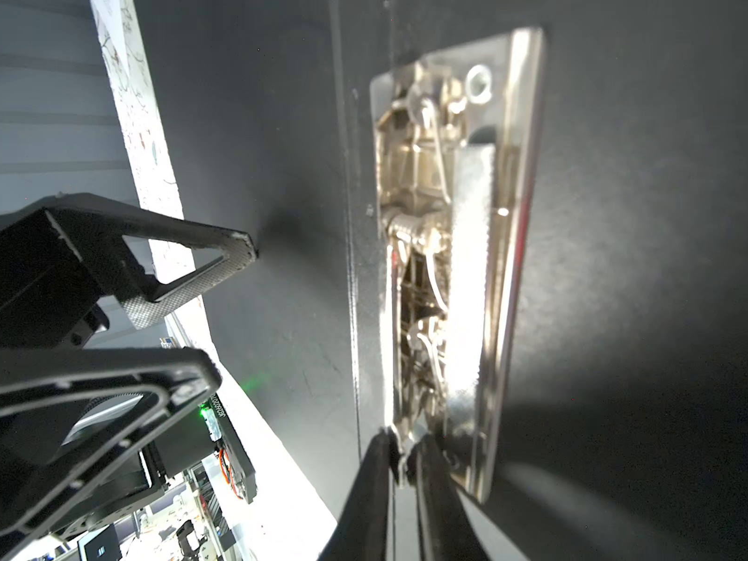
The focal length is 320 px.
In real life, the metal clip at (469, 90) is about 0.09 metres long.
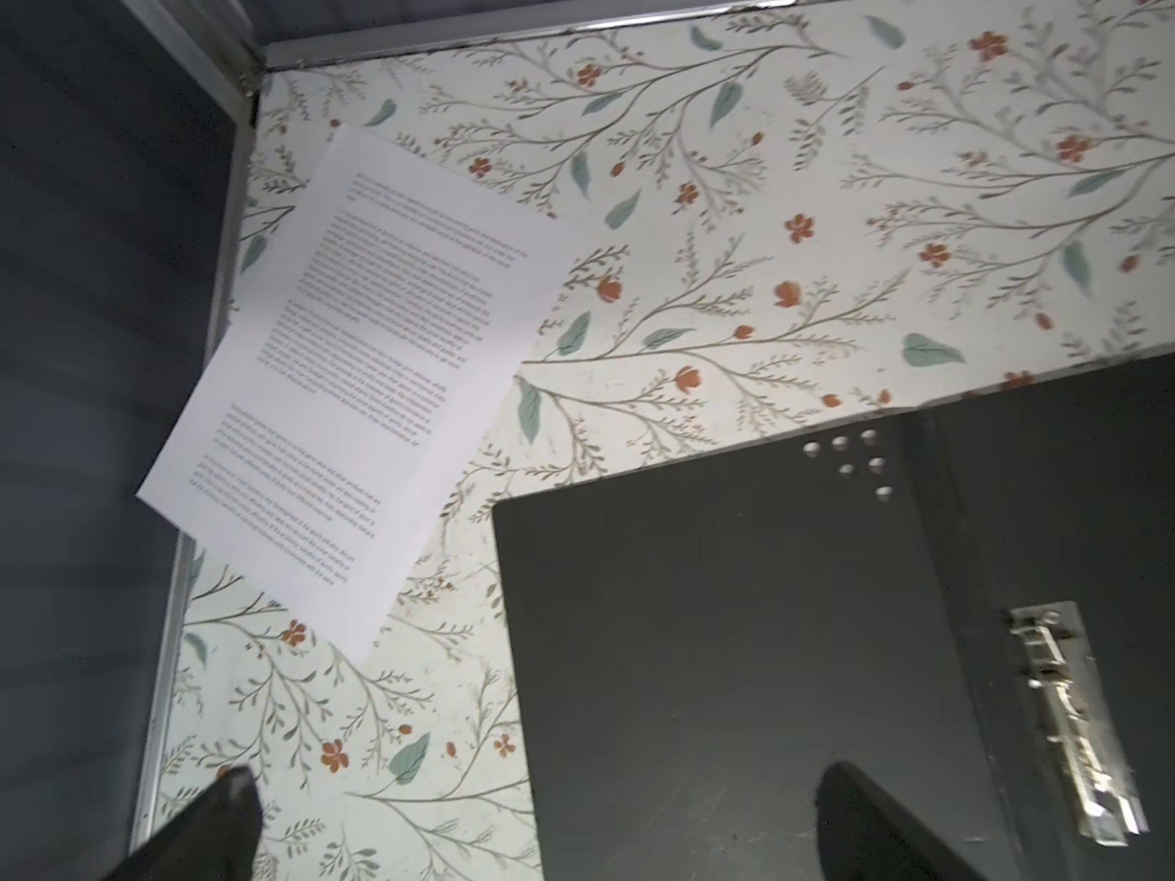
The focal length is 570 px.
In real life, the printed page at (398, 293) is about 0.29 metres long.
